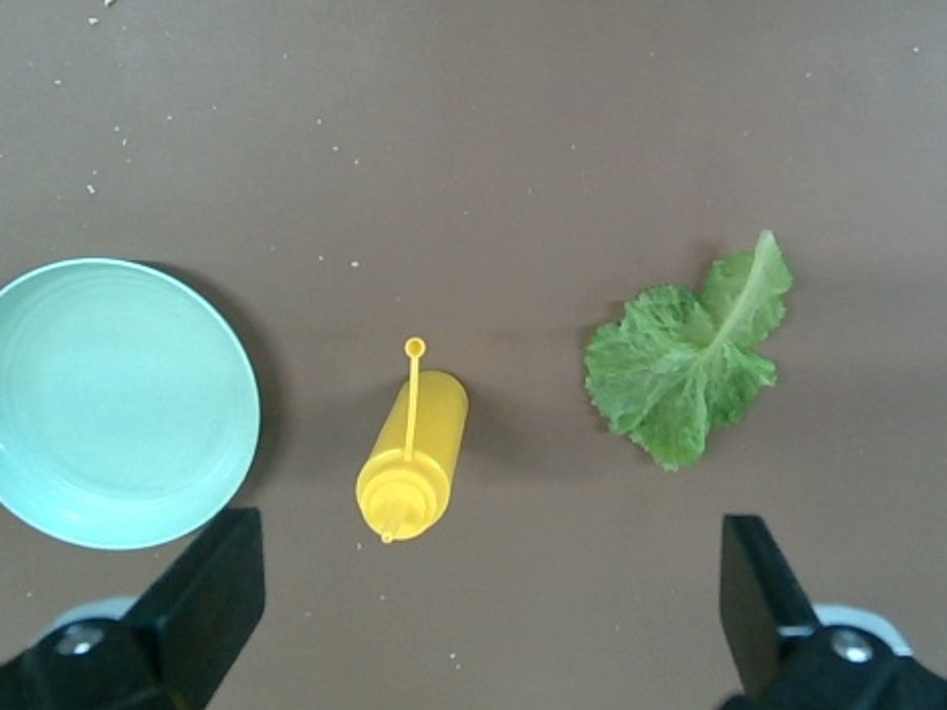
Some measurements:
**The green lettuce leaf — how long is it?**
That's around 16.4 centimetres.

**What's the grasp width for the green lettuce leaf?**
Around 10.7 centimetres, I'd say.

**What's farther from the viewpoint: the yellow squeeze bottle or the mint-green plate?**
The mint-green plate is farther.

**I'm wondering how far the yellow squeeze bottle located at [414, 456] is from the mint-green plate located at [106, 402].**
The distance is about 26.3 centimetres.

